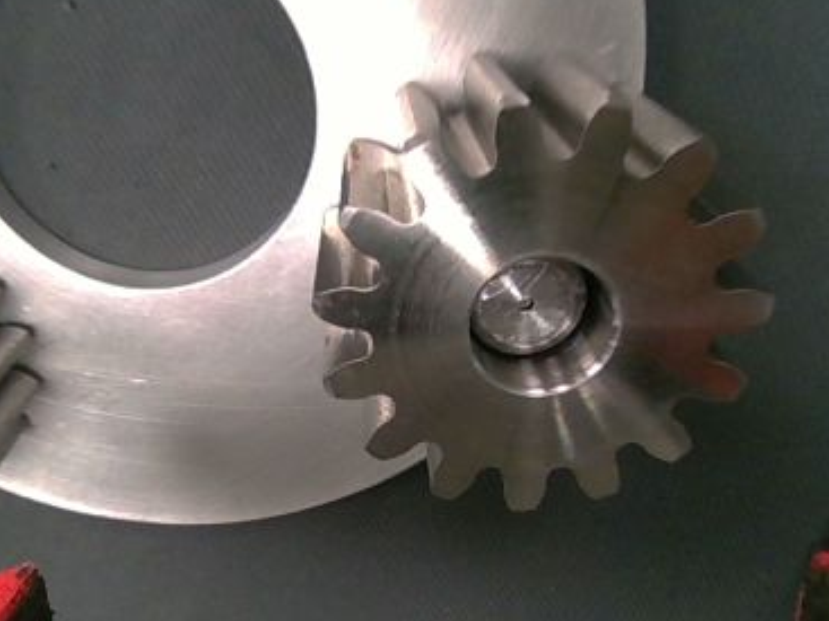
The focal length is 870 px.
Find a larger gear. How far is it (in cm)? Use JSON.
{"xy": [518, 267], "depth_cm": 9.7}
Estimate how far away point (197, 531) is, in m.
0.157
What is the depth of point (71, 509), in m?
0.147
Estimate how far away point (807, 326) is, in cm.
13.7
